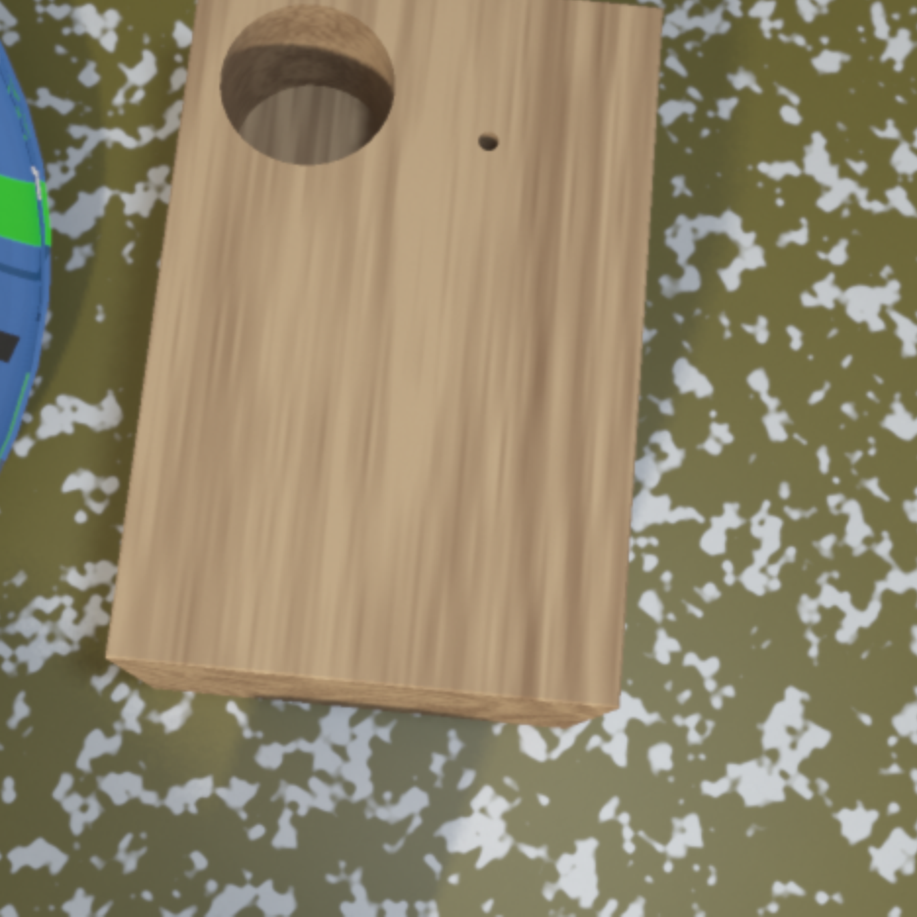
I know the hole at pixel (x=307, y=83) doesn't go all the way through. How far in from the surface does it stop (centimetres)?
4 centimetres
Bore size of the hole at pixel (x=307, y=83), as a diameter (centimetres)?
4 centimetres
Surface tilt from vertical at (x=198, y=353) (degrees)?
90 deg
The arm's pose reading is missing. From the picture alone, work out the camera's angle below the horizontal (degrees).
77 deg
